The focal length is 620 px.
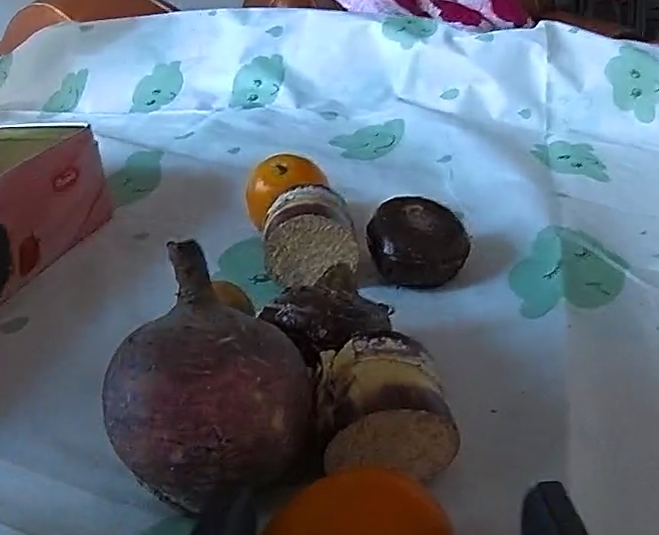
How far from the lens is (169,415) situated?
4.87 inches

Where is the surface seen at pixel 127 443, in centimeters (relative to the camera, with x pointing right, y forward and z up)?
(-4.5, 12.8, -3.8)

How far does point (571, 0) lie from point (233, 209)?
176.81 inches

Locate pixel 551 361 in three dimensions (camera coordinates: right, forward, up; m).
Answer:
(0.069, 0.181, -0.029)

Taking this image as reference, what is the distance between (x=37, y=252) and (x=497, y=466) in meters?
0.212

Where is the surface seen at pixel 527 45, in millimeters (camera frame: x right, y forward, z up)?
(140, 414, 166)

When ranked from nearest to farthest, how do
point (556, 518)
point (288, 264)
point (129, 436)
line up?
point (556, 518) < point (129, 436) < point (288, 264)

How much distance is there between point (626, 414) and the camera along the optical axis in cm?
15.9

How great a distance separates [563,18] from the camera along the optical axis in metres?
3.285

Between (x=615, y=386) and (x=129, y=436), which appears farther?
(x=615, y=386)

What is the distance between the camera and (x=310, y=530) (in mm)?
104

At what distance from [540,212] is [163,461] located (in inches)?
7.65

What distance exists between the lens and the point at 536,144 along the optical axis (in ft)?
1.220

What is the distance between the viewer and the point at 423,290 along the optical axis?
226 millimetres

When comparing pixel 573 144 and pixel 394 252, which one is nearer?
pixel 394 252

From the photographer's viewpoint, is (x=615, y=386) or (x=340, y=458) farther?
(x=615, y=386)

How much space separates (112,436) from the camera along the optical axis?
0.132m

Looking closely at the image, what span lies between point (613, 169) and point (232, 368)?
0.288 meters

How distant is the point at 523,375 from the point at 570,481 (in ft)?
0.145

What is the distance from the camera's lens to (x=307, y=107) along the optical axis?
0.439 metres

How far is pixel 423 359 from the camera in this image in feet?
0.489

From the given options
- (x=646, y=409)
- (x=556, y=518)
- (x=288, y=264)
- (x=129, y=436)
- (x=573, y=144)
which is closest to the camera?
(x=556, y=518)

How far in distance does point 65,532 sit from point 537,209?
221 mm
